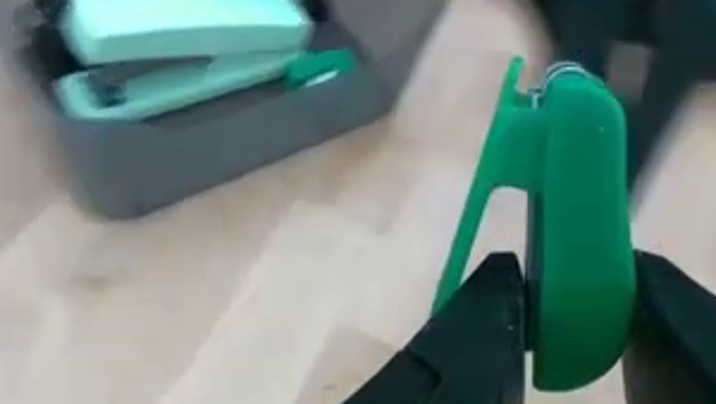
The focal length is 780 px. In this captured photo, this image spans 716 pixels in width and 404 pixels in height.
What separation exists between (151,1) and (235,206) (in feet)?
0.337

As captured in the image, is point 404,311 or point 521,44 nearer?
point 404,311

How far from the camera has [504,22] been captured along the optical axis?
0.496 metres

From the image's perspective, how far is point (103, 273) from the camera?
1.177 ft

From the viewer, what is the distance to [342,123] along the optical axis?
411 millimetres

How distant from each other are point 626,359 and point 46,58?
1.216ft

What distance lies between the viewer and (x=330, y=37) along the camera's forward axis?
0.455 metres

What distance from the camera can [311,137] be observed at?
0.405m

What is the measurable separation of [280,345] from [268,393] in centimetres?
2.2

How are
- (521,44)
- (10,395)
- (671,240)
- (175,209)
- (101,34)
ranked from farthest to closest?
(521,44), (671,240), (175,209), (101,34), (10,395)

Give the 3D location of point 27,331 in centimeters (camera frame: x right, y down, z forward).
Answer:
(-12.9, 5.0, 34.0)

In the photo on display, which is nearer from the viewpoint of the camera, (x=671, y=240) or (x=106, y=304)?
(x=106, y=304)

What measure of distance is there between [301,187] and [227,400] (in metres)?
0.111

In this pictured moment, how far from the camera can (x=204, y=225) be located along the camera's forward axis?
378 millimetres

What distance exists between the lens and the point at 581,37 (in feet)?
0.396

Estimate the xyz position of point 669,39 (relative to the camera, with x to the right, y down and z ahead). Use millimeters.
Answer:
(50, -26, 117)

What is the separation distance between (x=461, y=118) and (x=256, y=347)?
0.176 m

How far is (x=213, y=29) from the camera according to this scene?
381 mm

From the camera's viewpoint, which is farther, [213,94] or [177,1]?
[213,94]

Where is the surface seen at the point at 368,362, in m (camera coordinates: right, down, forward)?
(0.006, 0.070, 0.352)

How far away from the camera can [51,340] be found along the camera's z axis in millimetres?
339

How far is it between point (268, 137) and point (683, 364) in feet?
1.055

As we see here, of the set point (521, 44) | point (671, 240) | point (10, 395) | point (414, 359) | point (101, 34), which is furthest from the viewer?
point (521, 44)
